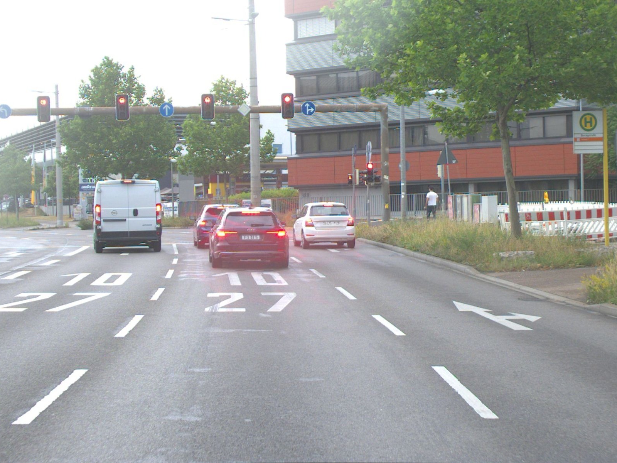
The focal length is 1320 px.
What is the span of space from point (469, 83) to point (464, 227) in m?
10.4

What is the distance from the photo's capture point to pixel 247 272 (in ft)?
92.8

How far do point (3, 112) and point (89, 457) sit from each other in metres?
46.8

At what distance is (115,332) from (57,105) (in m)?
38.3

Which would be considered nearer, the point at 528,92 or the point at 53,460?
the point at 53,460

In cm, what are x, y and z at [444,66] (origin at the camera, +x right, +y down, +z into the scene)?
(302, -367, 2946)

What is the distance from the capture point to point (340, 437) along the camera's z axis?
862 cm

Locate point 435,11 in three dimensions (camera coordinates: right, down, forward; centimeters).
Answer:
(283, -488, 2950)

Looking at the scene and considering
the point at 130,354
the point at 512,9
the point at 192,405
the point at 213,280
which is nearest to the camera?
the point at 192,405

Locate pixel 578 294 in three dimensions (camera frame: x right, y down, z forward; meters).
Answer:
(4.50, 1.04, 22.00)

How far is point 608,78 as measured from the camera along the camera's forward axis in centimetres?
2983

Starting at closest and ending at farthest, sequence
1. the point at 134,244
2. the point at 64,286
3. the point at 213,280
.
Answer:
the point at 64,286 < the point at 213,280 < the point at 134,244

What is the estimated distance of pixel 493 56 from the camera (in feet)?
92.7

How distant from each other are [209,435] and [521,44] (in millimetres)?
22035

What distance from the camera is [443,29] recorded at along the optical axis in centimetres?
3031

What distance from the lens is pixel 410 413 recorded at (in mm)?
9772

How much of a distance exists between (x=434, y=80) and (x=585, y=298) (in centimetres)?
993

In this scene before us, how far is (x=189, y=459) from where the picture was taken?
793 cm

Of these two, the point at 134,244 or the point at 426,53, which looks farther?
the point at 134,244

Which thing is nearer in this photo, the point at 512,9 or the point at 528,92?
the point at 512,9

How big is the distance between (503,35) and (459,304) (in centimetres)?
1136

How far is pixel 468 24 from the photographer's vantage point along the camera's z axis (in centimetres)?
3077

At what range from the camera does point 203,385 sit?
11054 millimetres
